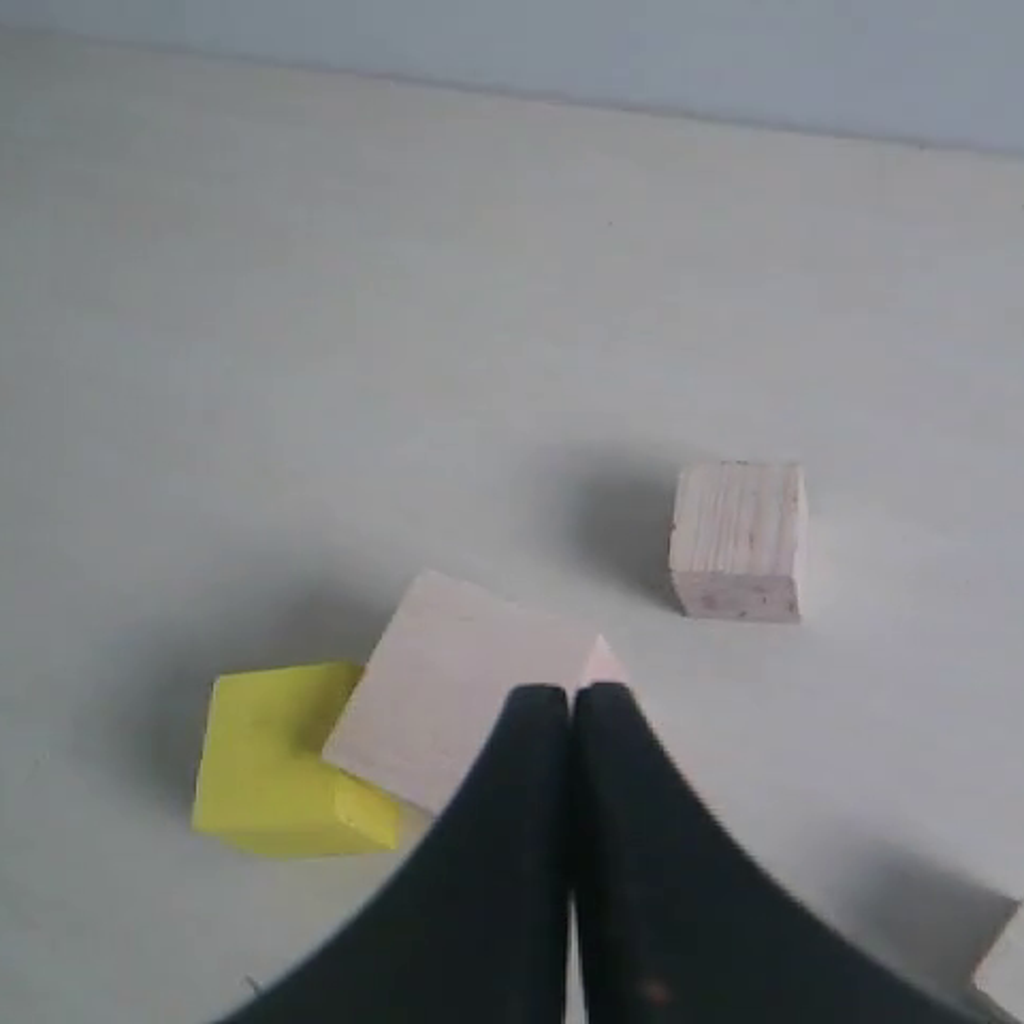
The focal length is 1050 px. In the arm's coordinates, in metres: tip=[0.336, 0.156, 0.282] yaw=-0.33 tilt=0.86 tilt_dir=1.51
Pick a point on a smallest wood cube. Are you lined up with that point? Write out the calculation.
Smallest wood cube: at (739, 528)
Going straight down, the gripper lands at: (786, 931)
Gap right in the picture ≈ -0.003 m
Gap up in the picture ≈ 0.144 m
Picture right, in the arm's axes = (cos(yaw), sin(yaw)) = (cos(-0.33), sin(-0.33)) = (0.946, -0.324)
Picture up, in the arm's axes = (-sin(yaw), cos(yaw)) = (0.324, 0.946)
Move = gap right * picture right + gap up * picture up = -0.003 * (0.946, -0.324) + 0.144 * (0.324, 0.946) = (0.044, 0.137) m
New position = tip + move = (0.336, 0.156) + (0.044, 0.137) = (0.380, 0.293) m
Distance to move = sqrt(0.044^2 + 0.137^2) = 0.144 m
Lined up (within 0.02 m)? 0.144 >= 0.02, so no
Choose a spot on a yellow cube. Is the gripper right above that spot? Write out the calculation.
Yellow cube: at (269, 798)
Going straight down, the gripper lands at: (786, 931)
Gap right in the picture ≈ -0.185 m
Gap up in the picture ≈ 0.043 m
Picture right, in the arm's axes = (cos(yaw), sin(yaw)) = (cos(-0.33), sin(-0.33)) = (0.946, -0.324)
Picture up, in the arm's axes = (-sin(yaw), cos(yaw)) = (0.324, 0.946)
Move = gap right * picture right + gap up * picture up = -0.185 * (0.946, -0.324) + 0.043 * (0.324, 0.946) = (-0.161, 0.101) m
New position = tip + move = (0.336, 0.156) + (-0.161, 0.101) = (0.175, 0.257) m
Distance to move = sqrt((-0.161)^2 + 0.101^2) = 0.190 m
Lined up (within 0.02 m)? 0.190 >= 0.02, so no
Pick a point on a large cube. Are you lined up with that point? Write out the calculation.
Large cube: at (444, 666)
Going straight down, the gripper lands at: (786, 931)
Gap right in the picture ≈ -0.110 m
Gap up in the picture ≈ 0.085 m
Picture right, in the arm's axes = (cos(yaw), sin(yaw)) = (cos(-0.33), sin(-0.33)) = (0.946, -0.324)
Picture up, in the arm's axes = (-sin(yaw), cos(yaw)) = (0.324, 0.946)
Move = gap right * picture right + gap up * picture up = -0.110 * (0.946, -0.324) + 0.085 * (0.324, 0.946) = (-0.077, 0.116) m
New position = tip + move = (0.336, 0.156) + (-0.077, 0.116) = (0.259, 0.272) m
Distance to move = sqrt((-0.077)^2 + 0.116^2) = 0.139 m
Lined up (within 0.02 m)? 0.139 >= 0.02, so no
